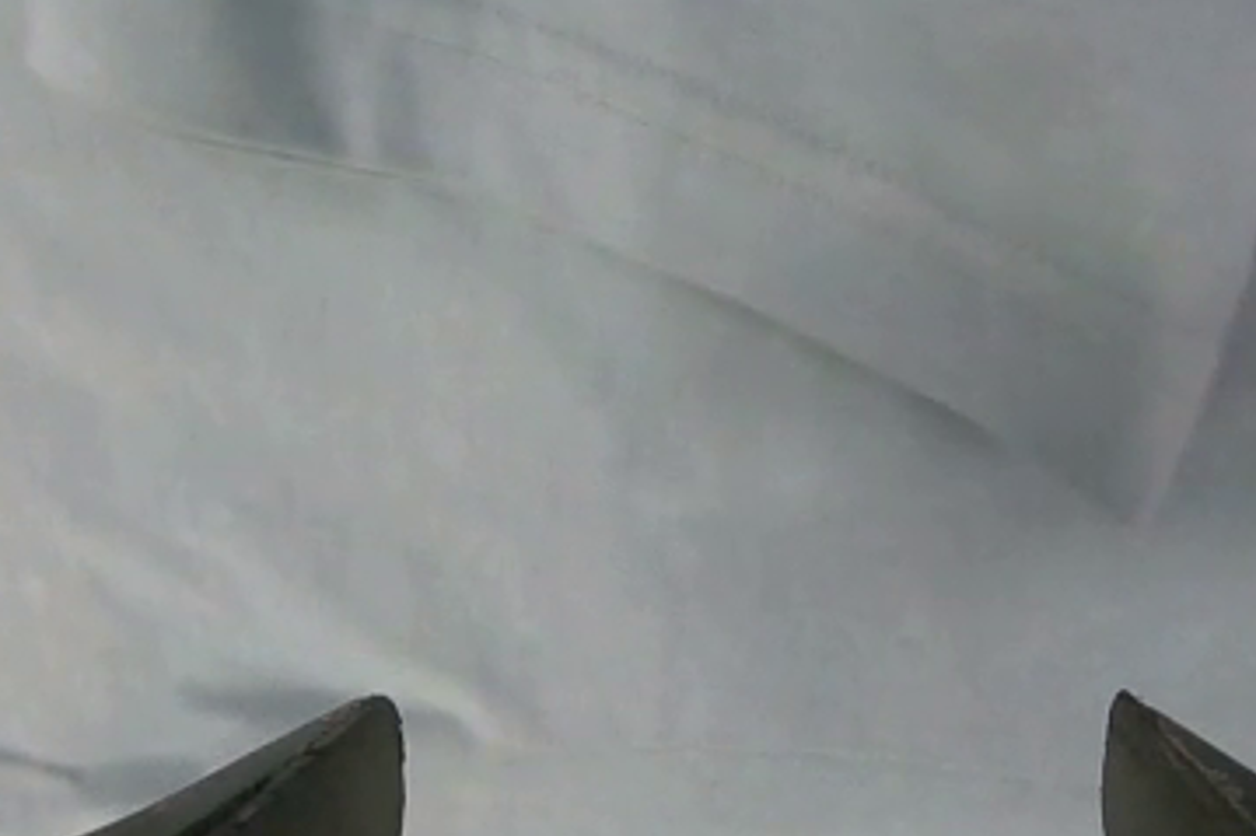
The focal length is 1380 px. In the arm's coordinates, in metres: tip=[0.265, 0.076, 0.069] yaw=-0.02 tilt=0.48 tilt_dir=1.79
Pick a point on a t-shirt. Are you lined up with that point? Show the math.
T-shirt: at (746, 271)
Where the gripper would land: (812, 528)
Gap right in the picture: about -0.009 m
Gap up in the picture: about 0.038 m
Picture right, in the arm's axes = (cos(yaw), sin(yaw)) = (cos(-0.02), sin(-0.02)) = (1.000, -0.020)
Picture up, in the arm's axes = (-sin(yaw), cos(yaw)) = (0.020, 1.000)
Move = gap right * picture right + gap up * picture up = -0.009 * (1.000, -0.020) + 0.038 * (0.020, 1.000) = (-0.008, 0.038) m
Goal = tip + move = (0.265, 0.076) + (-0.008, 0.038) = (0.257, 0.114) m
Length of the move = sqrt((-0.008)^2 + 0.038^2) = 0.039 m
Lined up (within 0.02 m)? 0.039 >= 0.02, so no
